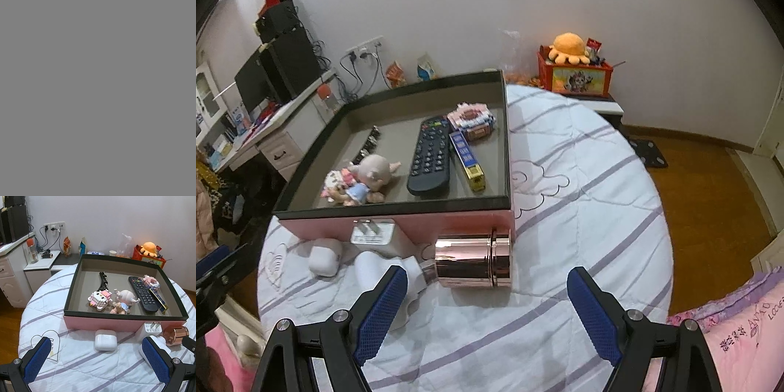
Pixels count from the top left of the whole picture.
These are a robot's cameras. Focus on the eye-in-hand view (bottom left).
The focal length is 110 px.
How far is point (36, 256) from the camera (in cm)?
92.7
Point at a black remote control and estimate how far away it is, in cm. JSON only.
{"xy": [142, 293], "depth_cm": 28.1}
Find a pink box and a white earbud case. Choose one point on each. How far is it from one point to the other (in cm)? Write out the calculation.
Pink box: at (115, 324), depth ≈ 20.4 cm
White earbud case: at (105, 342), depth ≈ 19.3 cm
Gap in the image plane ≈ 3.8 cm
Depth gap = 20.4 - 19.3 = 1.1 cm
Distance = sqrt(gap in the image plane^2 + depth gap^2) = sqrt(3.8^2 + 1.1^2) = 4.0 cm
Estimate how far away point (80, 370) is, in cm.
16.9
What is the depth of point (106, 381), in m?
0.159
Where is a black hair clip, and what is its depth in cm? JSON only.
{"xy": [103, 280], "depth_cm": 30.9}
